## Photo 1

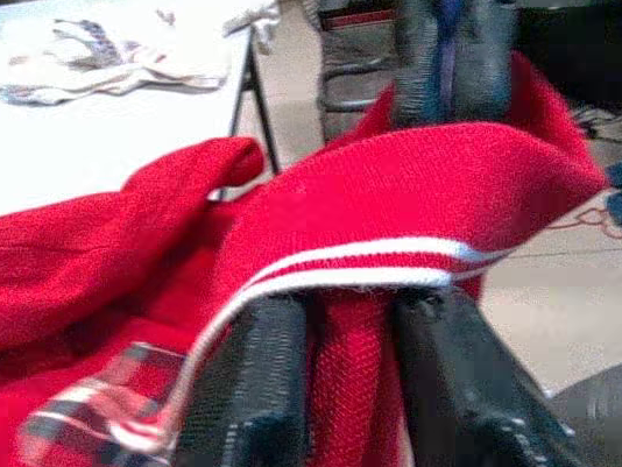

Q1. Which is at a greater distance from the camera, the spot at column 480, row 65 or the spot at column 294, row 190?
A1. spot at column 480, row 65

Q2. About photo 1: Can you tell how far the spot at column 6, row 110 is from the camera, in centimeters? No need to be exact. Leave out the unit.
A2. 60

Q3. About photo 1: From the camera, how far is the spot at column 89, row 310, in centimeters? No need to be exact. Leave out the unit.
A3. 26

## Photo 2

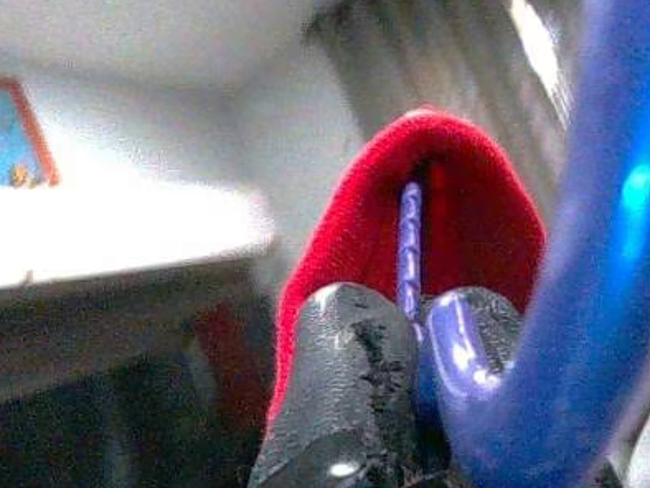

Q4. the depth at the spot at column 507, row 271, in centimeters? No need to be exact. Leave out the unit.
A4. 12

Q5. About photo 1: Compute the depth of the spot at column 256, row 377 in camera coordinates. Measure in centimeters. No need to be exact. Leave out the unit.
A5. 6

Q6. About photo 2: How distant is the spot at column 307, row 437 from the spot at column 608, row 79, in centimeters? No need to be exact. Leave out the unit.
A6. 4

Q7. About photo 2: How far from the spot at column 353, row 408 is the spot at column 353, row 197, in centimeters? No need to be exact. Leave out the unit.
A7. 6

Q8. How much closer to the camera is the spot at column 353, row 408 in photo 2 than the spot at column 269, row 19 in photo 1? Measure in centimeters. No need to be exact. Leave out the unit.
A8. 76

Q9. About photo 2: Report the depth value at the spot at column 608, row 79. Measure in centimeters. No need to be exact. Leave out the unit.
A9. 5

